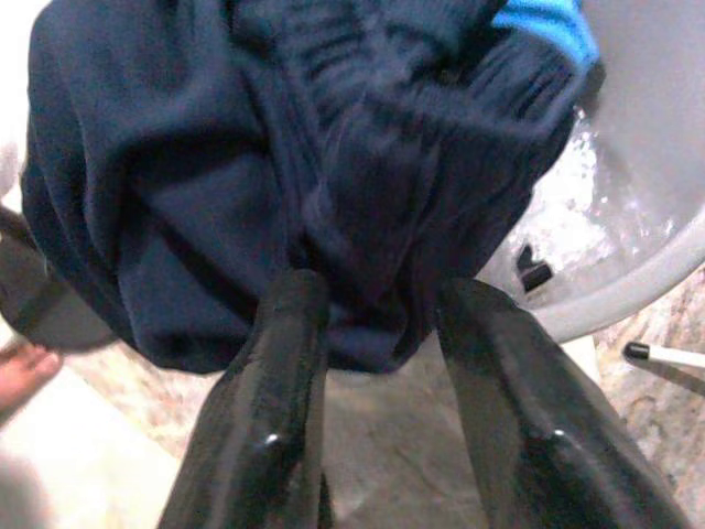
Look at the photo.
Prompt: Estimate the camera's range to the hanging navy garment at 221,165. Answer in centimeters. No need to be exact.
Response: 12

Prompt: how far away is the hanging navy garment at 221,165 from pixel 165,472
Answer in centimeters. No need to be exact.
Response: 72

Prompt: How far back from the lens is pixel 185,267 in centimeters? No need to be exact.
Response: 12

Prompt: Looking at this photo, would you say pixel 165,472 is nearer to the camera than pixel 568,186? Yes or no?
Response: No.

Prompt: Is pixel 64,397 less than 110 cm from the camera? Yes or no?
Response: Yes.

